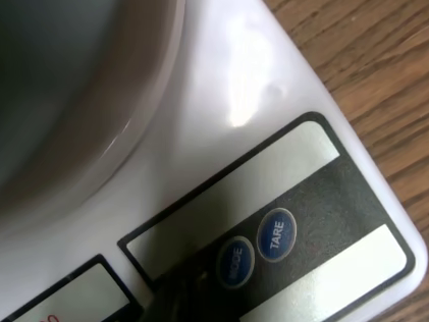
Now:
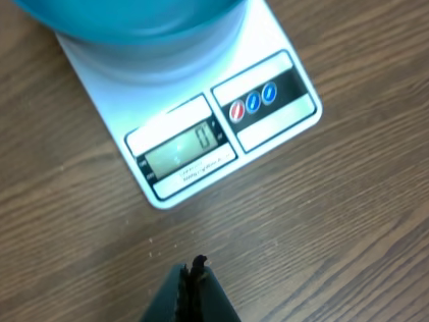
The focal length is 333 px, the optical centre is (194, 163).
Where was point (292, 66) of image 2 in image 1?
[339, 155]
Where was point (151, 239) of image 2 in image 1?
out of view
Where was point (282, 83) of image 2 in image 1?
[312, 203]
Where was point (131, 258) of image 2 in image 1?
out of view
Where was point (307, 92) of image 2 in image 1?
[383, 219]
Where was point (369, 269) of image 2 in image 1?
out of view
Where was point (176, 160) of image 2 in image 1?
out of view
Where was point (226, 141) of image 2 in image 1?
out of view
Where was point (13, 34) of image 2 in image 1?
out of view
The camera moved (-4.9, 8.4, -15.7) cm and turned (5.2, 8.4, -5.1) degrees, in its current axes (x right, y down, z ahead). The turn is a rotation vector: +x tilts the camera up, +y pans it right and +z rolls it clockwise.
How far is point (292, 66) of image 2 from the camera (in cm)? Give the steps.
Same point in image 1: (339, 155)
Lens distortion: small
Corrected for the turn = (339, 155) rotated by (-5.2, -8.4, 5.1) degrees = (283, 195)
Disparity in y = 195 - 66 = 129 px
Pixels from centre = 195 - 163 = 32 px
Depth = (focal length * move down - pixels from centre * move ahead) / disparity = (333 * 8.4 - 32 * (-15.7)) / 129 = (2797.2 - (-502.4)) / 129 = 3299.6 / 129 = 25.6 cm
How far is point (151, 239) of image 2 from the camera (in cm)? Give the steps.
Same point in image 1: out of view, so can't triangulate
Depth by eye ≈ 25.4 cm
